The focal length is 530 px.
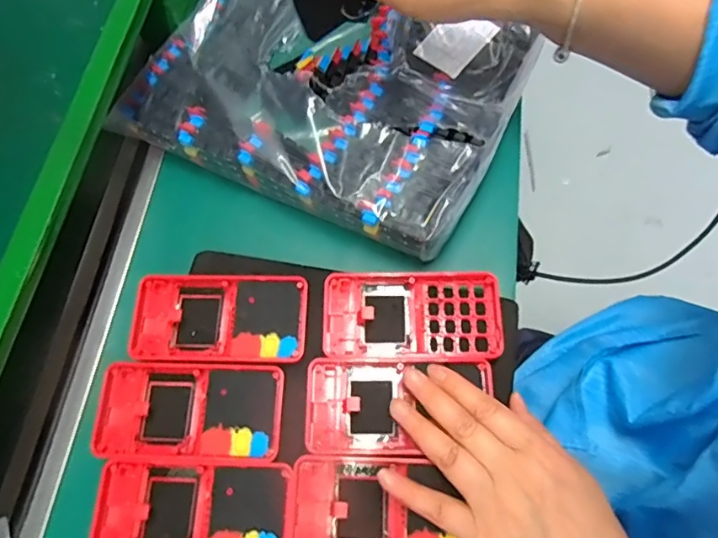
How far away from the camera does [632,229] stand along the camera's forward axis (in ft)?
4.322

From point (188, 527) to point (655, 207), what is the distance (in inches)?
51.39

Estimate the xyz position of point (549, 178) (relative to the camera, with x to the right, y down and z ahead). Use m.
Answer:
(0.477, -0.227, 1.321)

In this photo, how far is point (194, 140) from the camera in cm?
40.7

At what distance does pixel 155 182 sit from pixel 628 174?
1182 millimetres

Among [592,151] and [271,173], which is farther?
[592,151]

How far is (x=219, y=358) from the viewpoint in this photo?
361mm

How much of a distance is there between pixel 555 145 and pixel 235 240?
1.077 meters

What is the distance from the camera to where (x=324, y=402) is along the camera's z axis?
13.87 inches

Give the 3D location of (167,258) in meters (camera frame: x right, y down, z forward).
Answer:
(-0.159, -0.009, 0.436)

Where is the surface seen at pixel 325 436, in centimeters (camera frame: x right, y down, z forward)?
(-2.2, 10.9, 34.2)

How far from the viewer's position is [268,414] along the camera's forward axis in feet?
1.158

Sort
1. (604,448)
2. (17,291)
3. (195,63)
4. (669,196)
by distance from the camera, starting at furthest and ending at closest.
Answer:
(669,196), (195,63), (604,448), (17,291)

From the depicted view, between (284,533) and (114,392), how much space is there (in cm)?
15.0

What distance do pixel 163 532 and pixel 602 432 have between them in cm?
31.1

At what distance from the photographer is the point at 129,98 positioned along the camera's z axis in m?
0.420

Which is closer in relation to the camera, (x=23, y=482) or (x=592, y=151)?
(x=23, y=482)

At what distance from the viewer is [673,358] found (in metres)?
0.378

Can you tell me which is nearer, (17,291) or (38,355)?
(17,291)

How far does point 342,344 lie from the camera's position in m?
0.368

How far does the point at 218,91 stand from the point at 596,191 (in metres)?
1.145

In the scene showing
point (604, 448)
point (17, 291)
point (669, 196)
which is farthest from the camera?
point (669, 196)

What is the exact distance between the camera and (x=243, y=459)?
339mm
